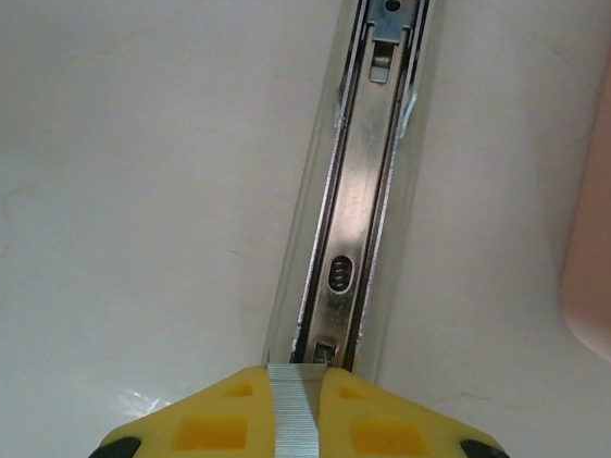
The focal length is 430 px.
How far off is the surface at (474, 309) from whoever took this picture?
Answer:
0.128 m.
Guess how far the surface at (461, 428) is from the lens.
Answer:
0.067 m.
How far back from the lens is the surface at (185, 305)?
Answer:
0.138 m.
